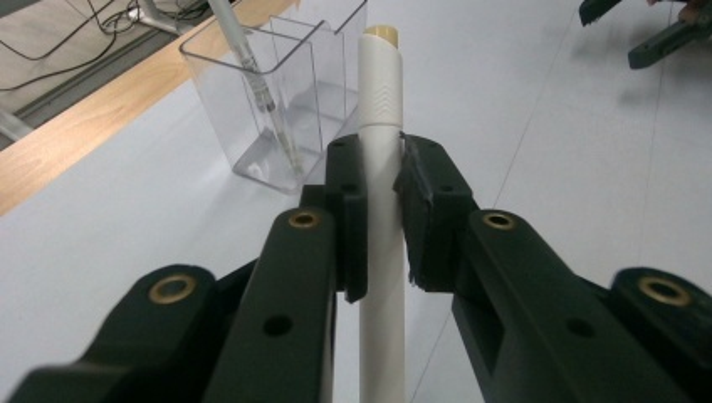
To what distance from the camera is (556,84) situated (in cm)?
33.7

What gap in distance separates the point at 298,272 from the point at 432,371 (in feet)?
0.519

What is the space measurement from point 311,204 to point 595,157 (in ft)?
0.903

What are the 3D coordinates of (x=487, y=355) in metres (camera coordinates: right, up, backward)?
(0.026, -0.030, -0.072)

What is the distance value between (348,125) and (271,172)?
0.284ft

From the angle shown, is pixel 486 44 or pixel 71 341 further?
pixel 486 44

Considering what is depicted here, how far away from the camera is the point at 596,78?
0.342 metres

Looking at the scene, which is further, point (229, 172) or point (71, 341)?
point (229, 172)

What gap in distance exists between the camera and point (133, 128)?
30.9 cm

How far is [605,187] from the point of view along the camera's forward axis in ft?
0.868

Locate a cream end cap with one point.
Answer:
(382, 34)

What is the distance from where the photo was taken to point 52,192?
0.269 metres

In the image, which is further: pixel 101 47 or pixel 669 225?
pixel 101 47

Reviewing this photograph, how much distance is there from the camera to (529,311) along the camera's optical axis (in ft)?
0.181

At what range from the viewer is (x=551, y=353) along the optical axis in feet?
0.160

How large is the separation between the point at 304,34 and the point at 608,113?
0.865 ft

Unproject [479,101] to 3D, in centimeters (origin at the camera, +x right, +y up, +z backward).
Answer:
(10.9, 8.9, -32.3)

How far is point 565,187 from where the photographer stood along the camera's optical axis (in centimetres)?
26.5
